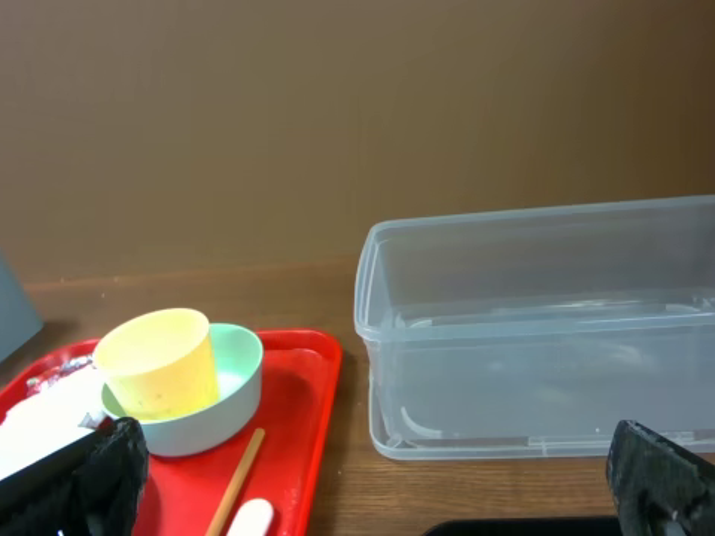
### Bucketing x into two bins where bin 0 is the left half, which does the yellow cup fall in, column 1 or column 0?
column 0

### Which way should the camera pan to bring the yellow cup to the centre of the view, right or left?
left

